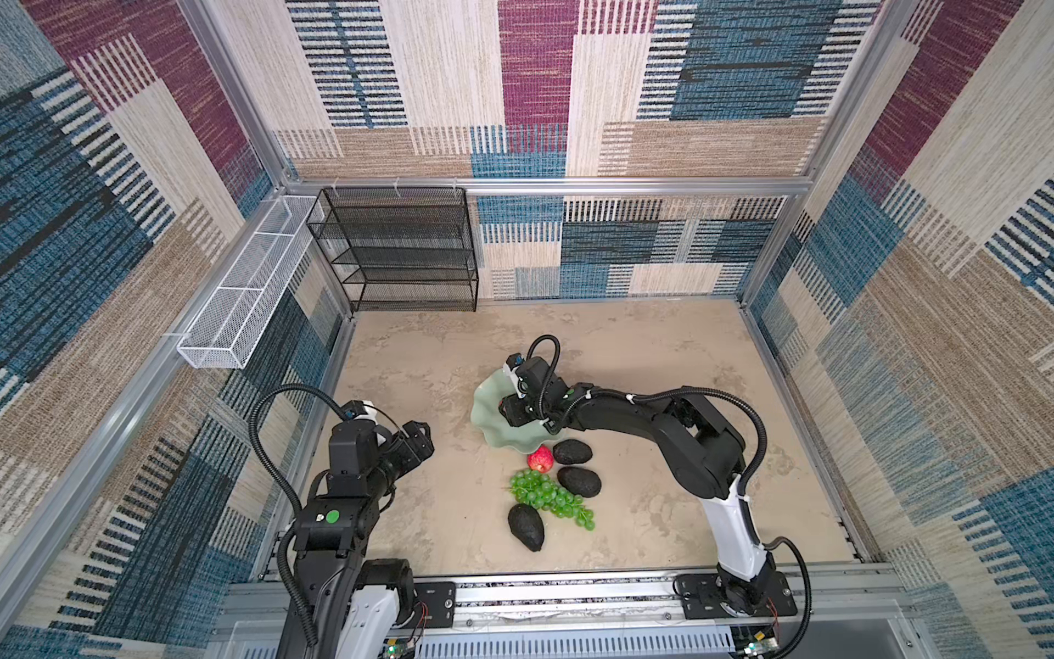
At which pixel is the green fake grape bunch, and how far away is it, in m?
(530, 486), 0.860 m
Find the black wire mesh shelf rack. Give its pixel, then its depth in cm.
(398, 248), 112.7 cm
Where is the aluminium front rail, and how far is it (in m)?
(624, 616), 0.739 m
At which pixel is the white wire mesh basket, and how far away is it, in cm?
(225, 331), 71.6 cm
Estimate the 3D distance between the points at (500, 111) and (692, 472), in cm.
76.3
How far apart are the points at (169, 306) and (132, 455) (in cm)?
22.8
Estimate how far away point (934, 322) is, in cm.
68.3
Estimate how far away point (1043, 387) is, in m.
0.540
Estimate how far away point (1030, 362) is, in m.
0.554
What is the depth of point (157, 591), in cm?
62.8
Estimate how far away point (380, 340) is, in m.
1.151
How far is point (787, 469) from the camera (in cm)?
90.8
